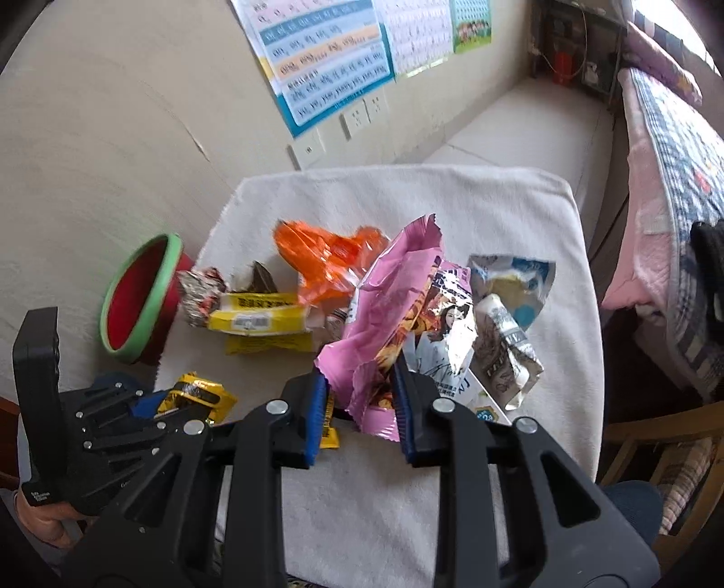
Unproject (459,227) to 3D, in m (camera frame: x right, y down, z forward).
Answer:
(0.118, -0.067, 0.309)

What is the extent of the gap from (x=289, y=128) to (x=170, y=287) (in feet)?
1.466

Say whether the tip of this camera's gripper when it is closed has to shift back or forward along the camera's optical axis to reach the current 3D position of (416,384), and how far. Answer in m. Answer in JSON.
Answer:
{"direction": "back", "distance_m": 0.039}

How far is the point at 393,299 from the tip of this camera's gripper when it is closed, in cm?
3.3

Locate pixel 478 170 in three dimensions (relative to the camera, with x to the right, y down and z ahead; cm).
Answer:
(16.4, -15.8, 34.0)

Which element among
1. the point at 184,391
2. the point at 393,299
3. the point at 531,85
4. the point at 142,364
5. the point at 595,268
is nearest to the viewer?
the point at 393,299

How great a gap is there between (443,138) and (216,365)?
1.148 metres

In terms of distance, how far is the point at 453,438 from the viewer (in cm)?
6.2

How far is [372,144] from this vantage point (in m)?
0.784

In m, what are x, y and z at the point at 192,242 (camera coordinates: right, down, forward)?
(-0.377, -0.095, 0.543)

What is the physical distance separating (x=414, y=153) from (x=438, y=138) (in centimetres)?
16.2

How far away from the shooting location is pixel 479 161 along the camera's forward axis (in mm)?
961

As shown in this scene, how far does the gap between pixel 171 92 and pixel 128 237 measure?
29.5 cm

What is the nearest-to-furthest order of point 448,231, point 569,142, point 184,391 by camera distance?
point 184,391 → point 448,231 → point 569,142

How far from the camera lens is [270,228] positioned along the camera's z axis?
375 millimetres

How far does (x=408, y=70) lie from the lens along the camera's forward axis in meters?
0.678

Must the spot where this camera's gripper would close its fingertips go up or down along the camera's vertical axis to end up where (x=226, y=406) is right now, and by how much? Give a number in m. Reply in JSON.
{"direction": "down", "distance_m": 0.060}

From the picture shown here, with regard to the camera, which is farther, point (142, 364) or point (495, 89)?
point (495, 89)

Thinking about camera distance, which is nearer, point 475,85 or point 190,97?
point 190,97

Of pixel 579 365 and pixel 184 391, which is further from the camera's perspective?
pixel 579 365

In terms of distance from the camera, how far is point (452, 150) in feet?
3.316

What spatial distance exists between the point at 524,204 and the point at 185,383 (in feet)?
1.338

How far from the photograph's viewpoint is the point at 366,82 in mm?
616

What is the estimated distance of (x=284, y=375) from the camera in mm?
272

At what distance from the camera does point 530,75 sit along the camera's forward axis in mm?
1294

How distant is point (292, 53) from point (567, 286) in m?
0.651

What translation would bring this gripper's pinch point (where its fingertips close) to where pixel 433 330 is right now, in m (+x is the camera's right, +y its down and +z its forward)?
(0.036, -0.013, 0.007)
